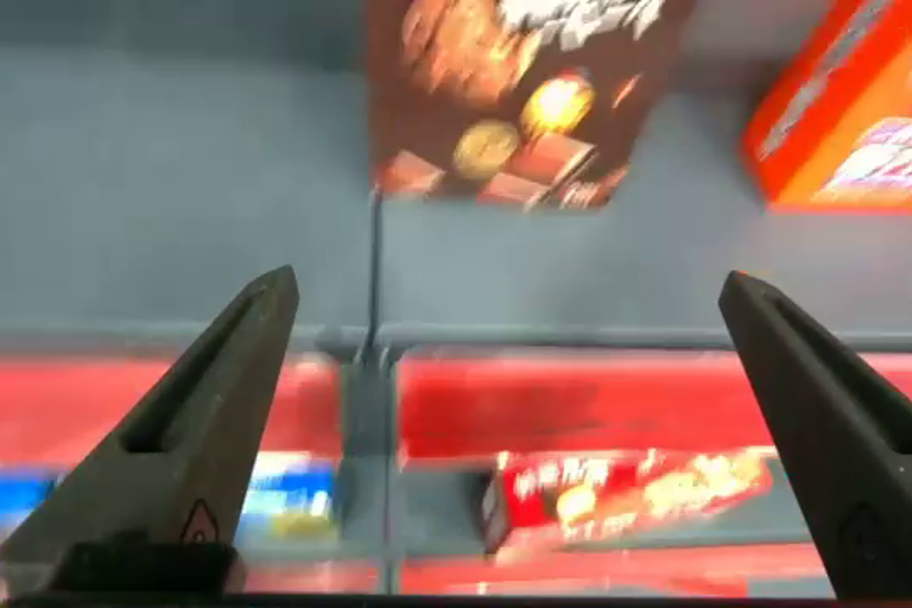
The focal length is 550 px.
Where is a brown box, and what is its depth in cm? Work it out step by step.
Pixel: (517, 93)
Opposite edges: (370, 103), (652, 103)
Span in the image = 652 − 370 = 282 px
Real span ≈ 9.1 cm
Depth = focal length × real span ÷ span in the image = 550 × 9.1 ÷ 282 = 17.7 cm
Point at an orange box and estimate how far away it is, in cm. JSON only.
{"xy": [890, 102], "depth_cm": 19.2}
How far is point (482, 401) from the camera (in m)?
0.185
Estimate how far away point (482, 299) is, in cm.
19.4
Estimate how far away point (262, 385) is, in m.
0.101
